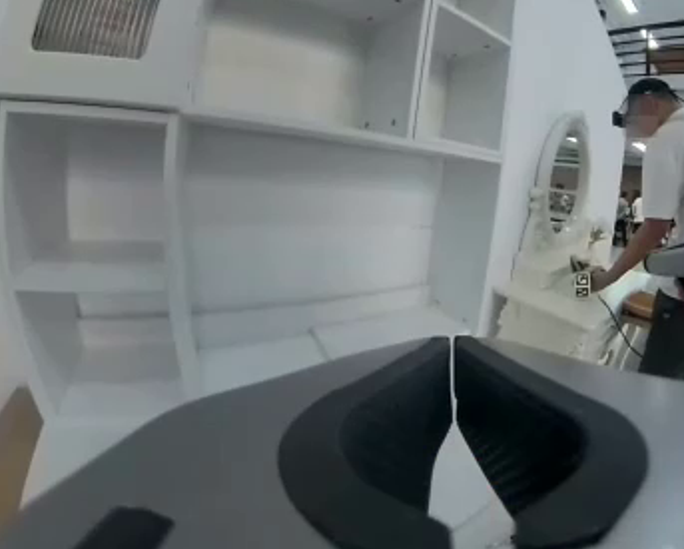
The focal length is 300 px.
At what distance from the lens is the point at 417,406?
0.323 ft

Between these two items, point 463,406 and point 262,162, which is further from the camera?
point 262,162

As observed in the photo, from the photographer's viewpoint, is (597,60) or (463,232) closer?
(463,232)

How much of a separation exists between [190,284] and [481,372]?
748 millimetres

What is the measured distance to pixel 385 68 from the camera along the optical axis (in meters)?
0.572

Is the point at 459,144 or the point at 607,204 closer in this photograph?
the point at 459,144

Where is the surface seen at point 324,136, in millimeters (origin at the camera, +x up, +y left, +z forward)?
(260, 46, 557)

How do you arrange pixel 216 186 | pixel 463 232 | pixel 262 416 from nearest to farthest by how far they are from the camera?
pixel 262 416 < pixel 216 186 < pixel 463 232

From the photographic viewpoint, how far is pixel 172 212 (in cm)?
46.7

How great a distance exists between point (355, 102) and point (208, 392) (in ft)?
2.374

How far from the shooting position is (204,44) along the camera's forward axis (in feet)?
1.729

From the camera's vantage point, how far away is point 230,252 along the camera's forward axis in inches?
29.10

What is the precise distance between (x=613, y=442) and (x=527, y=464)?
0.034 metres

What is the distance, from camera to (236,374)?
27.30 inches

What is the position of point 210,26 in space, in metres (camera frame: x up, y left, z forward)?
(0.484, 0.322, 0.521)

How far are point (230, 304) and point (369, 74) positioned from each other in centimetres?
65.4

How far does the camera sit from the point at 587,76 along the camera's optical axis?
103.8cm

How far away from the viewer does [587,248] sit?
1.440 metres

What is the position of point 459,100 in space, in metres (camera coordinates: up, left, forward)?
(0.500, -0.316, 0.724)

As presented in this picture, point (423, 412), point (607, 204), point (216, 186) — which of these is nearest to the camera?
point (423, 412)

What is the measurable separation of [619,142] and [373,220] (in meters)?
2.113

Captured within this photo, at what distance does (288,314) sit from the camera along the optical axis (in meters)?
0.831

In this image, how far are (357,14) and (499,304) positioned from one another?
118.8cm
